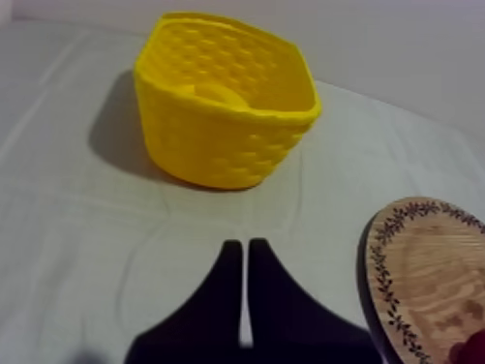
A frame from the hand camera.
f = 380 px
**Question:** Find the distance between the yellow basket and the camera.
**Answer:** ~12.7 inches

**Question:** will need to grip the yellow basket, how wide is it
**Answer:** ~6.9 inches

